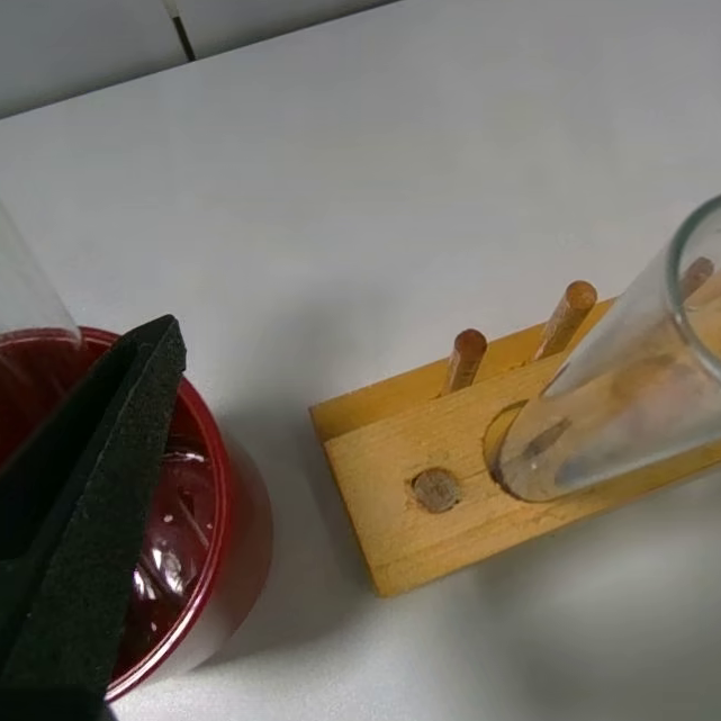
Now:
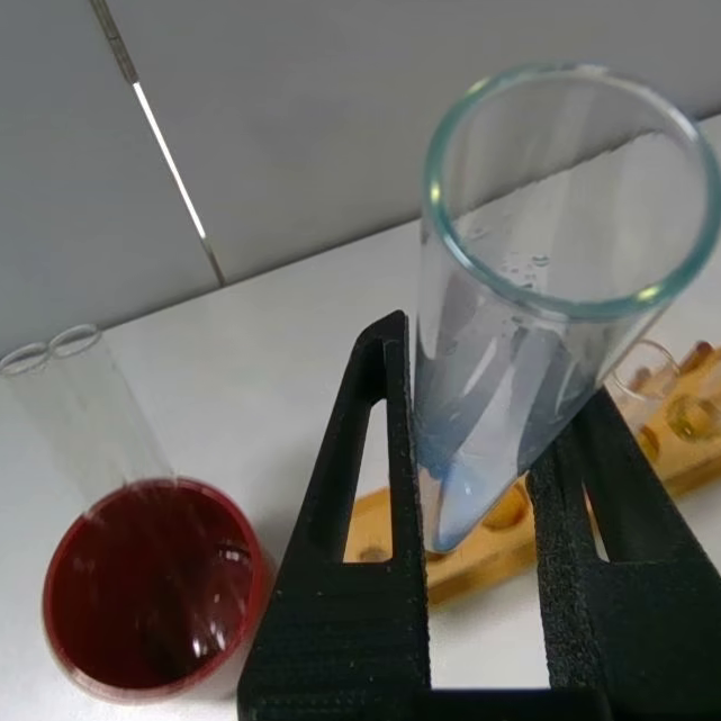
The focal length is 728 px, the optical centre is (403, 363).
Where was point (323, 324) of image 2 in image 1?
[336, 119]
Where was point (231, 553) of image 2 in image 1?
[189, 453]
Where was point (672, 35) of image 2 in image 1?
out of view
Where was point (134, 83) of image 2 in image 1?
out of view
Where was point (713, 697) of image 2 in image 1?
on the gripper
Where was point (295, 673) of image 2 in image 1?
on the gripper
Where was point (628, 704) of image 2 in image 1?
on the gripper
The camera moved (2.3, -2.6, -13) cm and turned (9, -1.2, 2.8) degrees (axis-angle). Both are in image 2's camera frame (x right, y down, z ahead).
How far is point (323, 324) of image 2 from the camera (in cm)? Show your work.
Match in image 1: (336, 119)
Lens distortion: small
Corrected for the turn = (336, 119) rotated by (-9, 1.2, -2.8) degrees = (345, 244)
Shift in y = 244 - 324 = -80 px
Pixels from centre = 244 - 363 = -119 px
Depth = (focal length * move down - pixels from centre * move ahead) / shift = (728 * (-2.6) - (-119) * (-13)) / (-80) = (-1892.8 - 1547) / (-80) = -3439.8 / (-80) = 43.0 cm
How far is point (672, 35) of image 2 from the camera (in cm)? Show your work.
Match in image 1: out of view, so can't triangulate
Depth ≈ 41.0 cm
